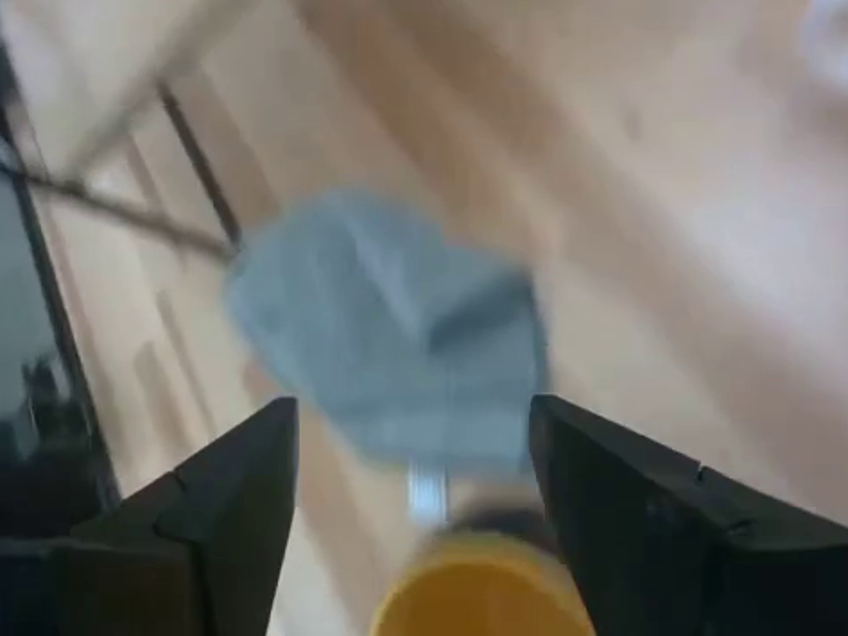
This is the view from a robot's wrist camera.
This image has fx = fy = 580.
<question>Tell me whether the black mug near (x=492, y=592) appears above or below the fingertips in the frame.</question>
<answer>Below.</answer>
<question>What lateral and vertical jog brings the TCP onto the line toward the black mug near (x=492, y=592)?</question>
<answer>3.6cm to the right / 10.4cm down.</answer>
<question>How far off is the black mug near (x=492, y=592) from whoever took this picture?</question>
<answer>About 20.0cm.</answer>
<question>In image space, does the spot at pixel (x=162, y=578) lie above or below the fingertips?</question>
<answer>Below.</answer>
